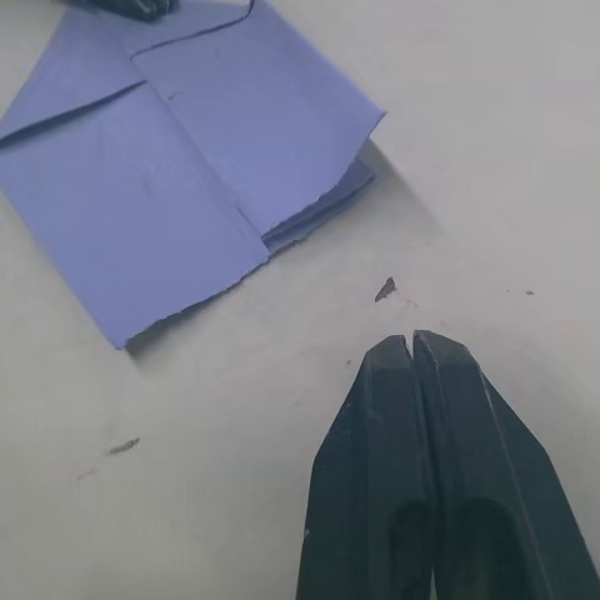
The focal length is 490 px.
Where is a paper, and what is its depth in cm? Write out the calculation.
Location: (168, 150)
Opposite edges: (31, 229), (304, 41)
Apparent span = √((304 − 31)² + (229 − 41)²) = 331 px
Real span ≈ 8.7 cm
Depth = focal length × real span / apparent span = 490 × 8.7 / 331 = 12.9 cm
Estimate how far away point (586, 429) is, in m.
0.105
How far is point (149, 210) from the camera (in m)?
0.119
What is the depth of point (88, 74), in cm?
13.9
